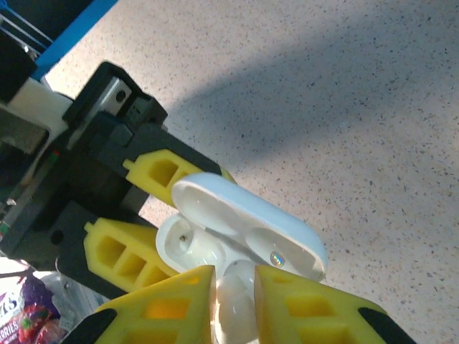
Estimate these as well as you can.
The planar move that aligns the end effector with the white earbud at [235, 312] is 0.0 cm right and 0.7 cm down.
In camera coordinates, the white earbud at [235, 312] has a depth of 8.9 cm.
